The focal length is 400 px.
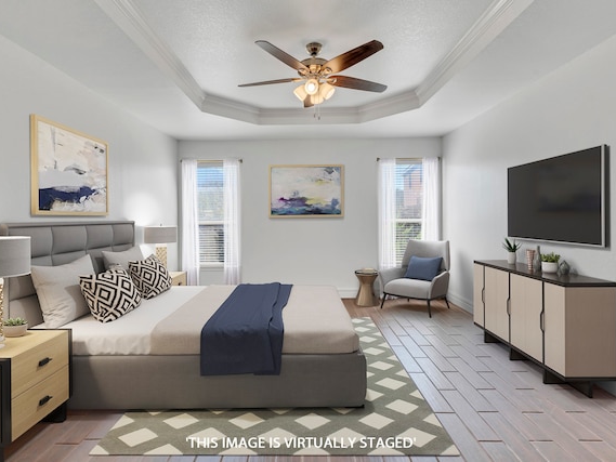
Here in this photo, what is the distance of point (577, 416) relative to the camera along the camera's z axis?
269 cm

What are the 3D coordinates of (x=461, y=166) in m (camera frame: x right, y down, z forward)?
(2.18, -0.92, 5.76)

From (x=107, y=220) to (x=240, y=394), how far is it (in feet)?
8.43

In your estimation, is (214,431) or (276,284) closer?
(214,431)

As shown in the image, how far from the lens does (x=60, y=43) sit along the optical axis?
2840mm

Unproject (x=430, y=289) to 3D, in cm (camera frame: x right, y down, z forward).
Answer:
(159, 76, 528)

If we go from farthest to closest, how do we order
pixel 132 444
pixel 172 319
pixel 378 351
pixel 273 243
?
pixel 273 243
pixel 378 351
pixel 172 319
pixel 132 444

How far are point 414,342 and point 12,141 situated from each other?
156 inches

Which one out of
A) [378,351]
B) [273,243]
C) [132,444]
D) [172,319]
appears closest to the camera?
[132,444]

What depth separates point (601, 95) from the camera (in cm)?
312

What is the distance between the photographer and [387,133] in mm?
6060

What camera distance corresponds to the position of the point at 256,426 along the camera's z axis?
2.52 meters

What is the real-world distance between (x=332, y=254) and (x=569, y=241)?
3.53 meters

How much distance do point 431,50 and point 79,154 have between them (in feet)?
10.9

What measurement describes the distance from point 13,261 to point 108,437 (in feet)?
3.87

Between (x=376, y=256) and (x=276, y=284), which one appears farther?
(x=376, y=256)

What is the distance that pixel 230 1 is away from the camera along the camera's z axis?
2.68m

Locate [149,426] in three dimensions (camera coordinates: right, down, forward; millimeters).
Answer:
(-1002, 1241, 2511)

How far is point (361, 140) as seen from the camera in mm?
6410

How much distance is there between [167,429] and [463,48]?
12.0 ft

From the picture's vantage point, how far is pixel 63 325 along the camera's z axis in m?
2.83

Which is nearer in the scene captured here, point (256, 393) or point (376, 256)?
point (256, 393)

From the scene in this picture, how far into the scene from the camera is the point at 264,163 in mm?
6397
